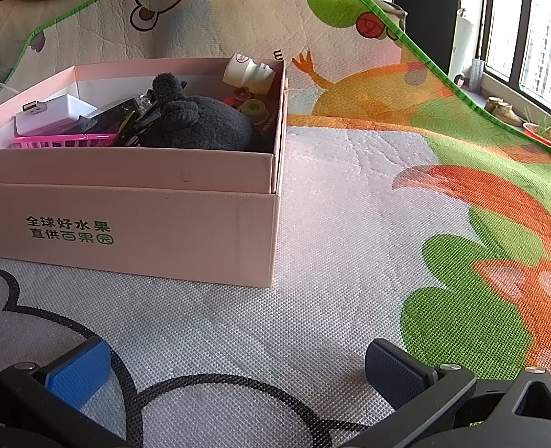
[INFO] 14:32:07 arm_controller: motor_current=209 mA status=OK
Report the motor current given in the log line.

209 mA

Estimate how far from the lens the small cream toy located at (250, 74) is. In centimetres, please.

28.8cm

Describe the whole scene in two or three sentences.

An open pink cardboard box holding a fuzzy black item and other small objects sits on a quilted, silvery mat printed with colorful cartoon shapes. Dark gripper fingers reach in from the bottom corners of the view. A window with a few items near it is visible at the upper right.

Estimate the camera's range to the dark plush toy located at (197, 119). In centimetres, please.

17.9cm

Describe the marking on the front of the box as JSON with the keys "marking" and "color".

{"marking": "two lines of printed Chinese characters", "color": "green"}

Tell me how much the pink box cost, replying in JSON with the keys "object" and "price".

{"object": "pink box", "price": "cannot tell from the photo"}

